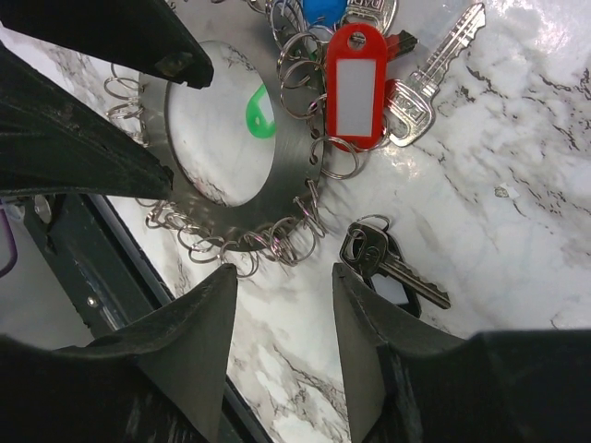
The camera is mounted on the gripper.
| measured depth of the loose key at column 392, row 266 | 157 millimetres |
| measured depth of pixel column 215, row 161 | 209 millimetres |
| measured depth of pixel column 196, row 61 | 133 millimetres |
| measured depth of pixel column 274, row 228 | 192 millimetres |
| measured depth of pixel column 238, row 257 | 218 millimetres |
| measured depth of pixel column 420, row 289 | 152 millimetres |
